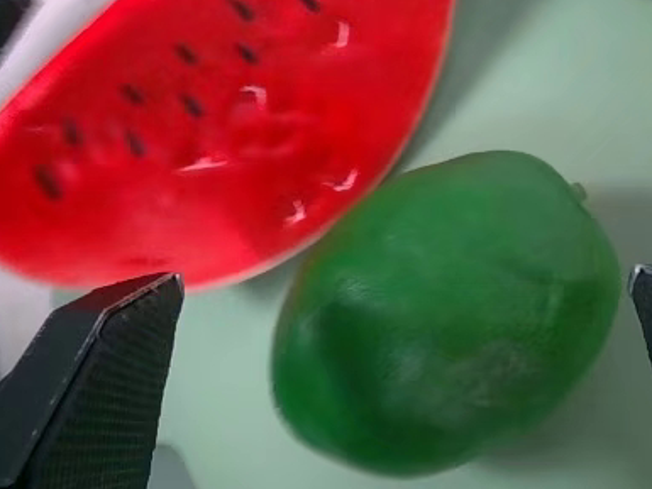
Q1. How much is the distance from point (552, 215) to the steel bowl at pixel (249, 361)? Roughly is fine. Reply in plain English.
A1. I don't see any steel bowl in this image.

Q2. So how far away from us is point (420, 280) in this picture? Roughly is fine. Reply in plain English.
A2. 4in.

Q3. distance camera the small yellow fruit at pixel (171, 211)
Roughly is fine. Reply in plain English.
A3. I'd need a view that shows the small yellow fruit, and this one doesn't.

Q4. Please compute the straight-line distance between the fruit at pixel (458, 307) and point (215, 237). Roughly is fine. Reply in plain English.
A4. Just about 3in.

